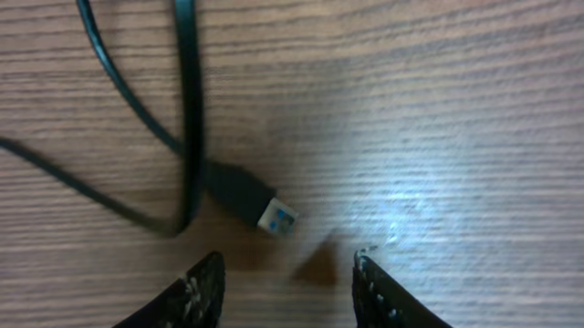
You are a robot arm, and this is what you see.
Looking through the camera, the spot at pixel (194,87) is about 139 mm away.
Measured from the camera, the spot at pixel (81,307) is 130 mm away.
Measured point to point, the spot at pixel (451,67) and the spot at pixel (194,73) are 117 mm apart.
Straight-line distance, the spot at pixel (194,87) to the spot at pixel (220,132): 26 mm.
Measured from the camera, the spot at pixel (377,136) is 129 mm away.
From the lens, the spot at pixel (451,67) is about 130 mm away.
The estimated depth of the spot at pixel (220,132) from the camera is 135 mm.
